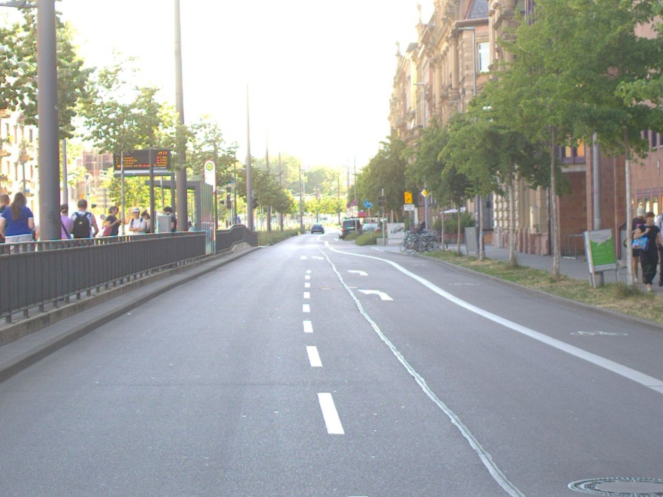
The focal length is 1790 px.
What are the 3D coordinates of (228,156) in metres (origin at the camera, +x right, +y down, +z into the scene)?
(-4.31, -3.84, 74.88)

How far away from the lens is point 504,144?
5220 cm

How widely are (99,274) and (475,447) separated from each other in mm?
17468

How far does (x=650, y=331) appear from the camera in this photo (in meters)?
25.8

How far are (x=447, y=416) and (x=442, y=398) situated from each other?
4.57 feet

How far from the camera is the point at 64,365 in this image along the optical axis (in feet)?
62.9

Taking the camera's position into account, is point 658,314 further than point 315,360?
Yes

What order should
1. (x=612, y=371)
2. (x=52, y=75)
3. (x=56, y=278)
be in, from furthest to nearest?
1. (x=52, y=75)
2. (x=56, y=278)
3. (x=612, y=371)

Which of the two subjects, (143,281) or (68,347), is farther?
(143,281)

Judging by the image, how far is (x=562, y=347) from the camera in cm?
2222

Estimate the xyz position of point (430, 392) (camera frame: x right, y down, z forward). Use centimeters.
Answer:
(90, 131, 1629)

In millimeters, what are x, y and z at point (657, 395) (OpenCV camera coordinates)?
(2956, 1322, 16224)

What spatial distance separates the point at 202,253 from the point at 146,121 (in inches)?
417

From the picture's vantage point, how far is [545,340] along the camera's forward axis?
23476 mm

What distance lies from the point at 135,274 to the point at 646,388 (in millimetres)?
19457

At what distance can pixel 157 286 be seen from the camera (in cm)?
3823

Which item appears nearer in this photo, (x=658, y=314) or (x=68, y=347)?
(x=68, y=347)

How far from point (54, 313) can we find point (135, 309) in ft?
16.3

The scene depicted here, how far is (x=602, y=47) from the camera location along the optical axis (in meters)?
33.8

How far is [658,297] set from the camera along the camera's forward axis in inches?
1287

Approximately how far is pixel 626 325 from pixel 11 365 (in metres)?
12.1

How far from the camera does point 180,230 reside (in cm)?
4858

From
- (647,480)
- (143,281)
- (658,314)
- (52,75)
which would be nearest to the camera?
(647,480)
